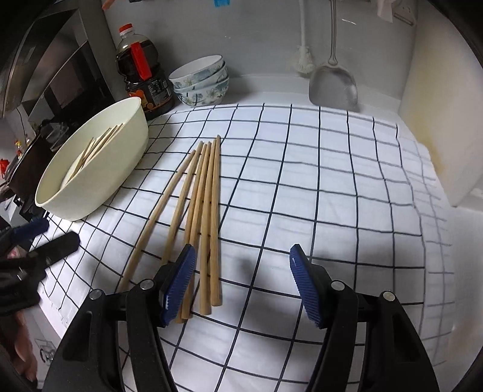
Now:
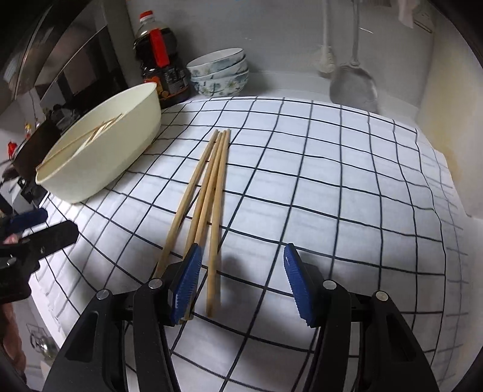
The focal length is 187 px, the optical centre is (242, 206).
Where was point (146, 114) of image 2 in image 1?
[135, 131]
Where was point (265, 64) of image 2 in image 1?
[244, 68]
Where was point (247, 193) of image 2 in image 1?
[231, 203]
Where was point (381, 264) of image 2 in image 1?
[356, 261]
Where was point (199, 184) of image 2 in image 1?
[189, 197]
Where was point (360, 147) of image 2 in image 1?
[339, 147]
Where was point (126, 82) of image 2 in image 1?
[110, 93]
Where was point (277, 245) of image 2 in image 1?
[259, 249]
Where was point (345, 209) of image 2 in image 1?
[322, 212]
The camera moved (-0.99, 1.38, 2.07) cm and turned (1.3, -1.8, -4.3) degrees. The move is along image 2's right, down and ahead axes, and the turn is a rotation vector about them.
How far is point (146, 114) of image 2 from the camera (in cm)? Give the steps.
Same point in image 1: (135, 131)
Lens distortion: too large to triangulate
Depth by eye ≈ 21.7 cm
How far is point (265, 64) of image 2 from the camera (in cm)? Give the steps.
Same point in image 1: (244, 68)
Lens distortion: too large to triangulate
Depth by eye ≈ 32.0 cm
